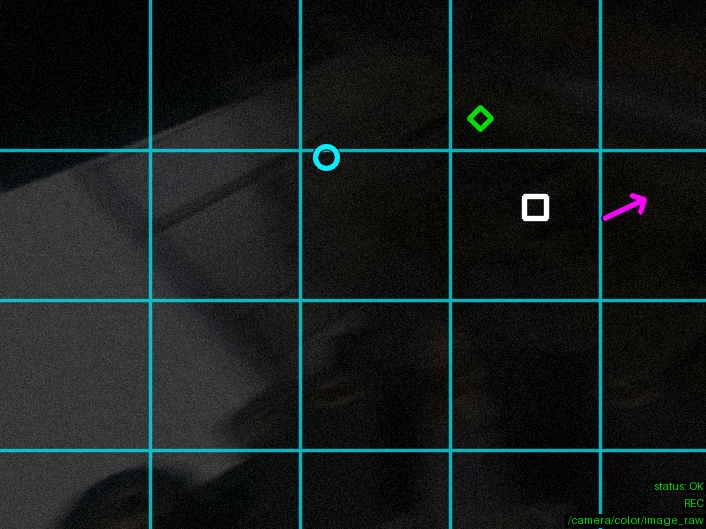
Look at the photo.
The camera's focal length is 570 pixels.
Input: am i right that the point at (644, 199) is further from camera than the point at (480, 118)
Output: No
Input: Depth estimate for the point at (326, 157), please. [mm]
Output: 160 mm
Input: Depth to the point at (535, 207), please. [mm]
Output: 90 mm
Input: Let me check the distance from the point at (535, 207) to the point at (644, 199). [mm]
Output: 16 mm
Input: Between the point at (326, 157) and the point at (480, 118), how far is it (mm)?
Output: 65 mm
